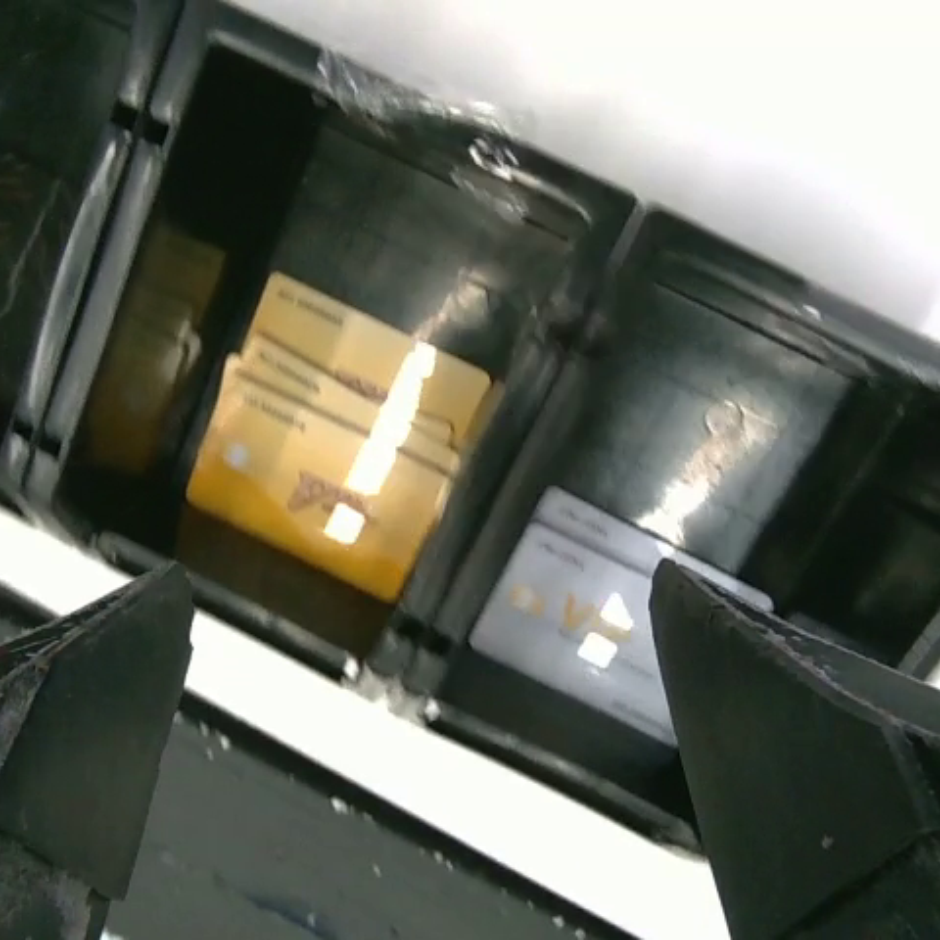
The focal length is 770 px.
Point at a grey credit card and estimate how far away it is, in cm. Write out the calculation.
Pixel: (566, 621)
Edges: (582, 699), (660, 541)
Apparent size = sqrt((660 - 582)^2 + (699 - 541)^2) = 176 px
Real size: about 6.7 cm
Depth = focal length * real size / apparent size = 770 * 6.7 / 176 = 29.3 cm
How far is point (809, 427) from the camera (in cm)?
25.6
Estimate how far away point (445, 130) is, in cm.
18.2
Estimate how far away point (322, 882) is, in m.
0.321
